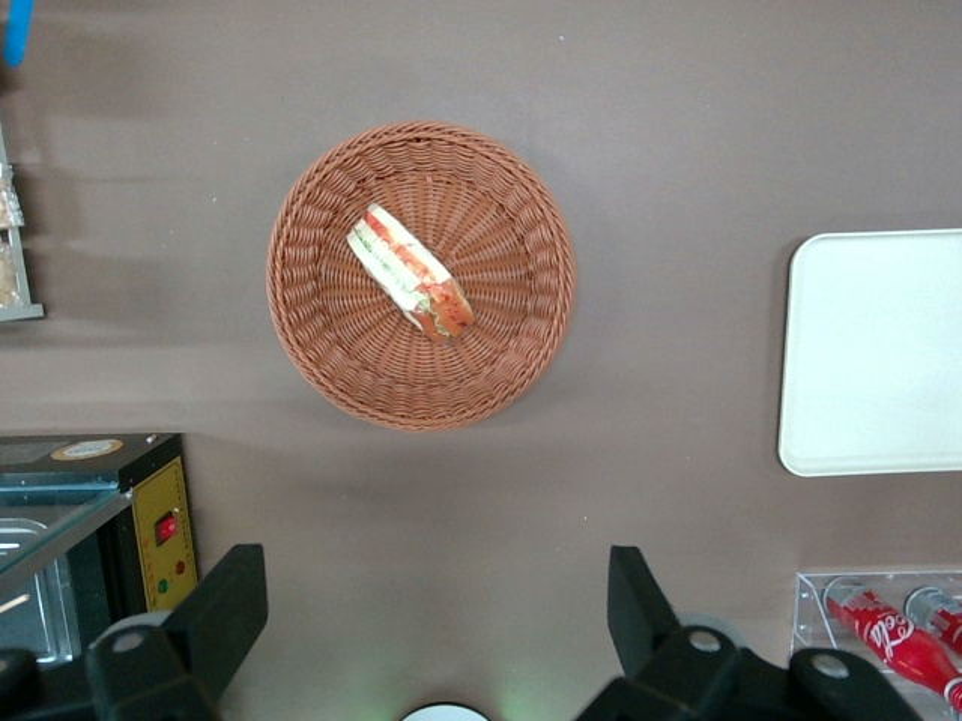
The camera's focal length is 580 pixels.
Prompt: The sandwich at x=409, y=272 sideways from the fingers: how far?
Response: left 5.1 cm

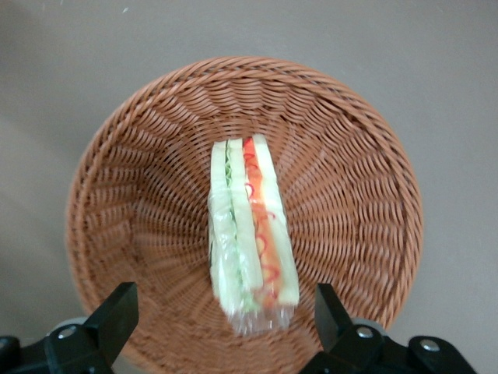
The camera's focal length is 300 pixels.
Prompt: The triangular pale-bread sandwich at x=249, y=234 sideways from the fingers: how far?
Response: right 1.1 cm

